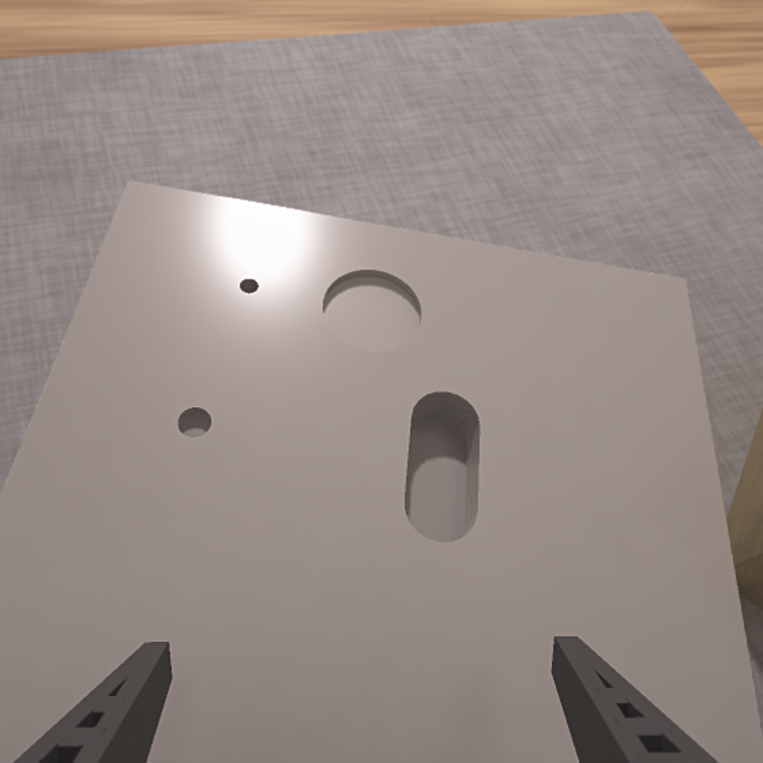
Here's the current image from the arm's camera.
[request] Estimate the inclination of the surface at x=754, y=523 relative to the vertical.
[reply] 0°
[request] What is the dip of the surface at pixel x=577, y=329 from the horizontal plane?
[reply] 0°
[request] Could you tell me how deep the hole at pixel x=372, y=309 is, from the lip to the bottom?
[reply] 0.3 centimetres
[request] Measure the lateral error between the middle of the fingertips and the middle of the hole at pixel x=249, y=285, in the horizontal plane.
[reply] 9.0 centimetres
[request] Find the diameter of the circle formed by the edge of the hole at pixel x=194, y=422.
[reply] 0.7 centimetres
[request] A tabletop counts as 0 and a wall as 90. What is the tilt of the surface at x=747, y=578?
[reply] 90°
